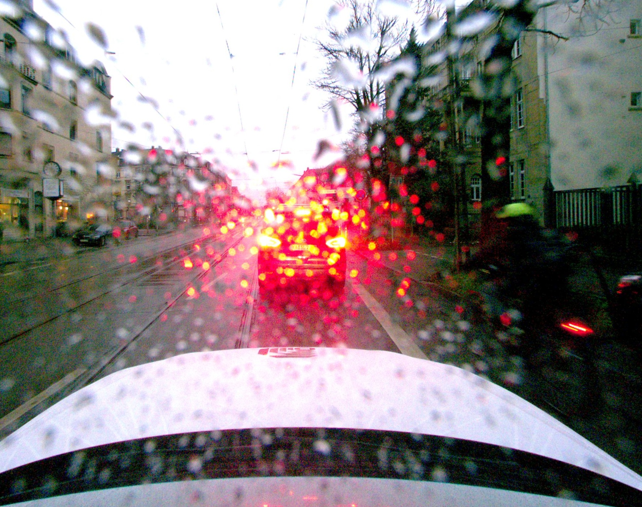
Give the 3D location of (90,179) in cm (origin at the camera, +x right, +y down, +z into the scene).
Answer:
(-2303, -718, 3198)

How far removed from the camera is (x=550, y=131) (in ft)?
63.1

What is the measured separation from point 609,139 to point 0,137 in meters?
35.7

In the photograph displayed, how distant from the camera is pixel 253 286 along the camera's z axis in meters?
6.80

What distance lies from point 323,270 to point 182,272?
15.6ft

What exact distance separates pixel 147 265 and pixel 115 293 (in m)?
4.35

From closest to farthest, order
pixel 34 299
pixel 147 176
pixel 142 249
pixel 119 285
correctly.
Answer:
1. pixel 34 299
2. pixel 119 285
3. pixel 142 249
4. pixel 147 176

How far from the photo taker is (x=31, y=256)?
15.2m

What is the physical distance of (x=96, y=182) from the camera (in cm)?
3319

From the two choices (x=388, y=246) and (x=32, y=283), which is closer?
(x=32, y=283)

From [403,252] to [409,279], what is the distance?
232 inches

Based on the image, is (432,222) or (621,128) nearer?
(432,222)

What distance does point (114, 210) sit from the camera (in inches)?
1170

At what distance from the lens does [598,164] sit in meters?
20.0

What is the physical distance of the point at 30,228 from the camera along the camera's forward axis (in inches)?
916

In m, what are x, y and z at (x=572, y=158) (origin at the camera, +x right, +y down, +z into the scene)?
(13.09, -5.02, 19.70)

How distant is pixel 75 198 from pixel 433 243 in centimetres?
3041

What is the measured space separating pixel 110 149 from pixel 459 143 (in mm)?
39793

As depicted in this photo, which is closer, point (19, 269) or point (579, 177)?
point (19, 269)

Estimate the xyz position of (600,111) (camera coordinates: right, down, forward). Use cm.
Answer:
(1467, -750, 1970)

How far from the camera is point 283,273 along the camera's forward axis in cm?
684

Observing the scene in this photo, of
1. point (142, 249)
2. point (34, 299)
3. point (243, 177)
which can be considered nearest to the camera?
point (34, 299)

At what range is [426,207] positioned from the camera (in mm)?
18348
